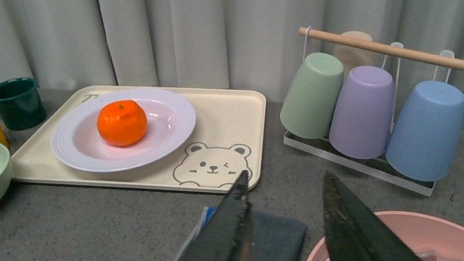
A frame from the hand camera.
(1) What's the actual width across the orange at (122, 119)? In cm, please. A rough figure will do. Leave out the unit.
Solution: 7
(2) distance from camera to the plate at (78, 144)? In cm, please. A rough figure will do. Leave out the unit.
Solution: 53
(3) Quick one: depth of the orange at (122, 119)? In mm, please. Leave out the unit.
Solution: 534
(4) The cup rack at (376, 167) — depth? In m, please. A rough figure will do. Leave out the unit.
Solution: 0.51
